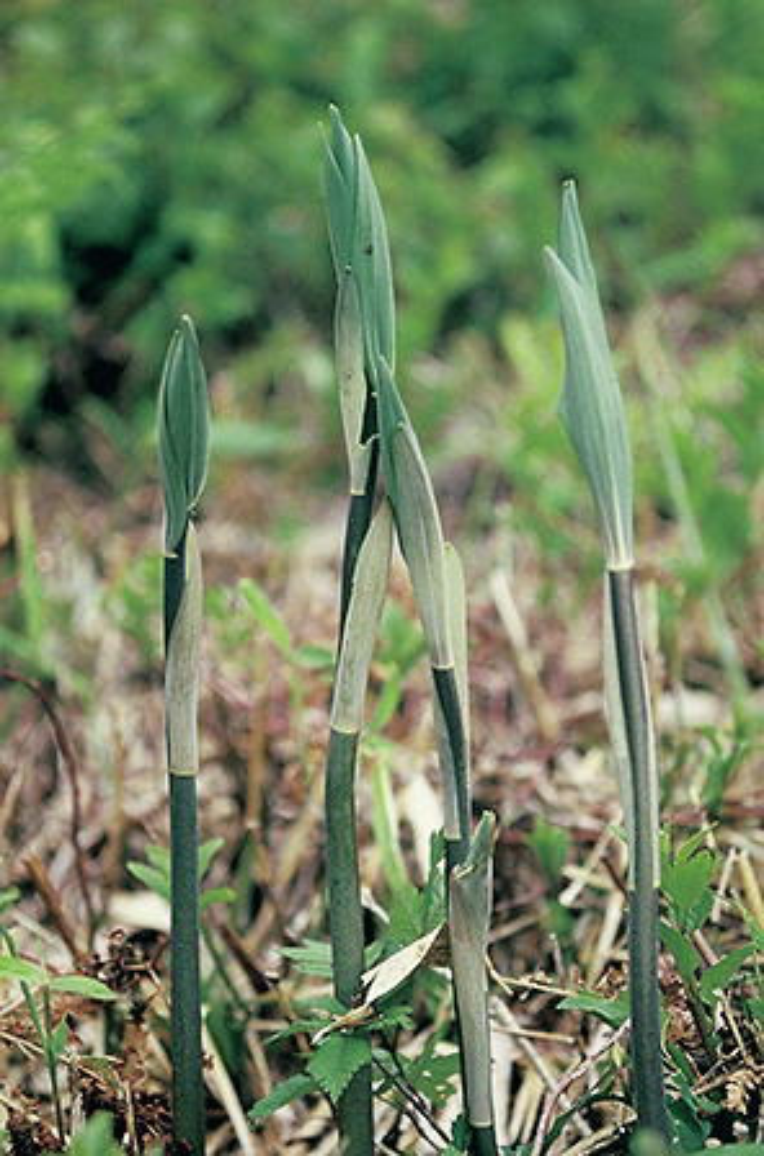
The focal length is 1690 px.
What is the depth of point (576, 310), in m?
0.437
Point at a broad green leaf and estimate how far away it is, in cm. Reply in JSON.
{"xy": [181, 432], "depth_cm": 47.4}
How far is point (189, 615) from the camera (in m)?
0.489
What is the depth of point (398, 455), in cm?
45.2
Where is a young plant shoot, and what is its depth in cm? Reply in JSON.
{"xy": [419, 550], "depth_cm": 45.7}
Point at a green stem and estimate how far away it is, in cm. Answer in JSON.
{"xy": [641, 865], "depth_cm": 44.8}
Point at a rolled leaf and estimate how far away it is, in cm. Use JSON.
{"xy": [592, 390], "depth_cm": 44.3}
